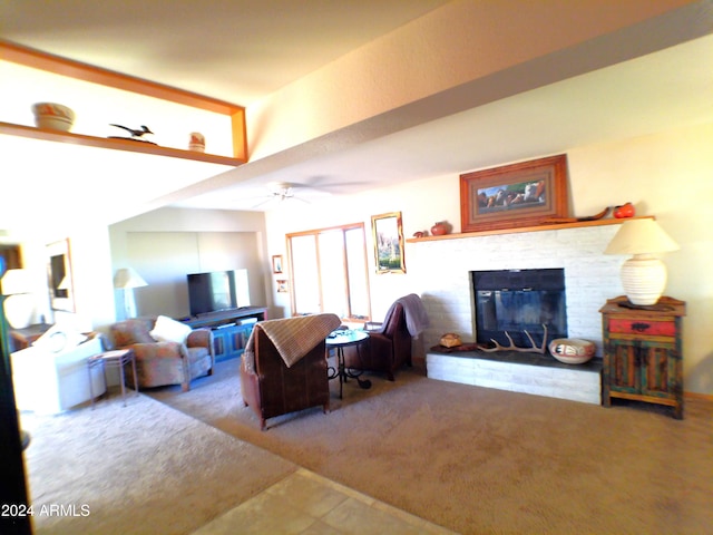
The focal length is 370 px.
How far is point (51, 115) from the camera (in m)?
1.828
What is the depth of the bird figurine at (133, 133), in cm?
216.3
